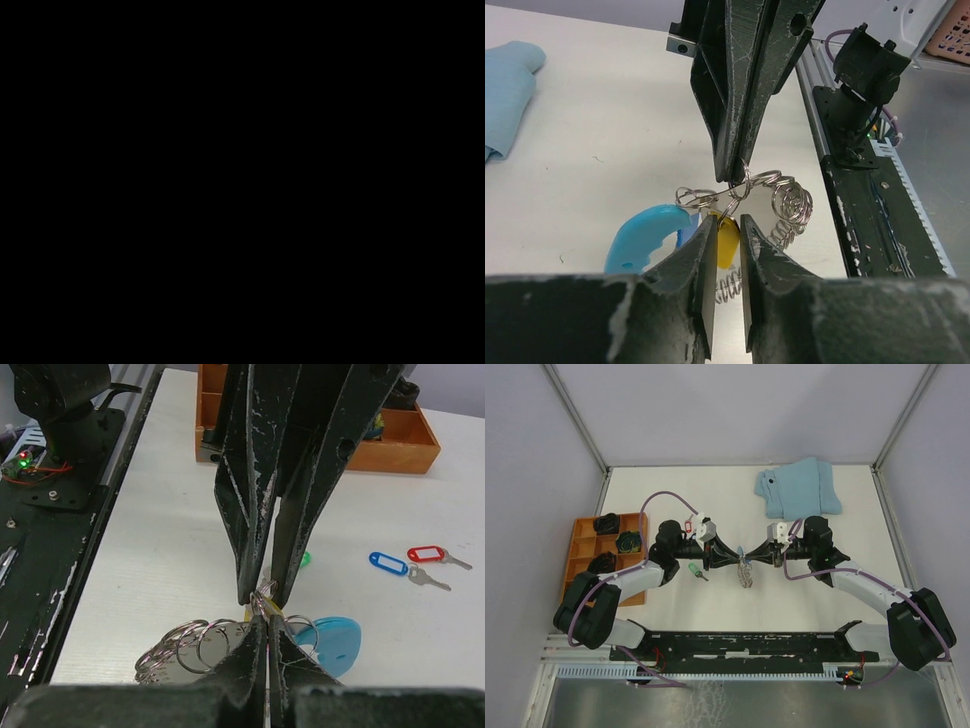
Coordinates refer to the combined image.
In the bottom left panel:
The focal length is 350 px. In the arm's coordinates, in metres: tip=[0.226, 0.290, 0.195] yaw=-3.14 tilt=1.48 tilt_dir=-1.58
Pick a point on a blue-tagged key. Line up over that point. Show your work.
Blue-tagged key: at (388, 564)
Spot straight below the gripper: (234, 720)
Offset right in the image ≈ 0.173 m
Offset up in the image ≈ 0.185 m
Image right, in the arm's axes = (cos(yaw), sin(yaw)) = (cos(-3.14), sin(-3.14)) = (-1.000, -0.002)
Image up, in the arm's axes = (-sin(yaw), cos(yaw)) = (0.002, -1.000)
Move = offset right × image right + offset up × image up = 0.173 × (-1.000, -0.002) + 0.185 × (0.002, -1.000) = (-0.173, -0.185) m
Goal = tip + move = (0.226, 0.290) + (-0.173, -0.185) = (0.053, 0.105) m
Distance to move = √((-0.173)² + (-0.185)²) = 0.253 m
Lined up to begin with (within 0.02 m)? 0.253 ≥ 0.02, so no
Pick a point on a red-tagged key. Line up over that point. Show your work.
Red-tagged key: at (427, 555)
Spot straight below the gripper: (234, 720)
Offset right in the image ≈ 0.228 m
Offset up in the image ≈ 0.204 m
Image right, in the arm's axes = (cos(yaw), sin(yaw)) = (cos(-3.14), sin(-3.14)) = (-1.000, -0.002)
Image up, in the arm's axes = (-sin(yaw), cos(yaw)) = (0.002, -1.000)
Move = offset right × image right + offset up × image up = 0.228 × (-1.000, -0.002) + 0.204 × (0.002, -1.000) = (-0.228, -0.204) m
Goal = tip + move = (0.226, 0.290) + (-0.228, -0.204) = (-0.002, 0.086) m
Distance to move = √((-0.228)² + (-0.204)²) = 0.306 m
Lined up to begin with (within 0.02 m)? 0.306 ≥ 0.02, so no
